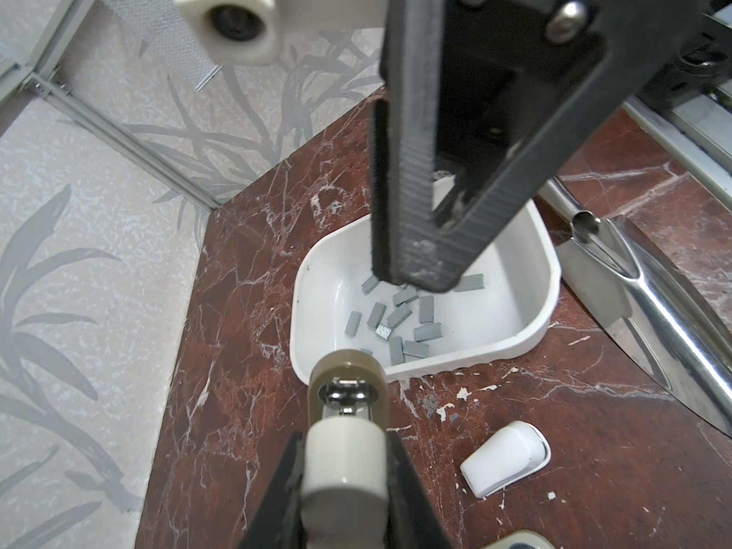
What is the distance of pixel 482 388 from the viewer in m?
0.272

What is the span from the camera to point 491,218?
0.079 meters

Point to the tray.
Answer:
[542, 285]

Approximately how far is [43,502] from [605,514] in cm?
61.0

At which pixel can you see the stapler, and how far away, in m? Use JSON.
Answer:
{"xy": [345, 393], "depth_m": 0.095}

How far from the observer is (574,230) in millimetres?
264

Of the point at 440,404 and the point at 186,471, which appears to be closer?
the point at 440,404

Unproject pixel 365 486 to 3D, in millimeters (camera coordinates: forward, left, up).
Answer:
(69, 0, -44)

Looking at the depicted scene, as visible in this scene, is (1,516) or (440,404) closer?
(440,404)

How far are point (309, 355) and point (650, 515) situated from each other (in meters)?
0.271

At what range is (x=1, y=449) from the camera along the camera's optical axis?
0.360 m

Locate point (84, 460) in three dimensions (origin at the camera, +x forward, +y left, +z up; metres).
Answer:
(0.422, 0.409, -0.251)

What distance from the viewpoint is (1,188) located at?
445 millimetres

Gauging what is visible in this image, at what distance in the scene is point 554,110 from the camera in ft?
0.245

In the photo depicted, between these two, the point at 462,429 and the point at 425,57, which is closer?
the point at 425,57

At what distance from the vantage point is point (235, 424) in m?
0.403

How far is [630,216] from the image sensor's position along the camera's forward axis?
10.62 inches

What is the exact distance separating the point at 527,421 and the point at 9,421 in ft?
1.990

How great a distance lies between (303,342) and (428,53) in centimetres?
29.3
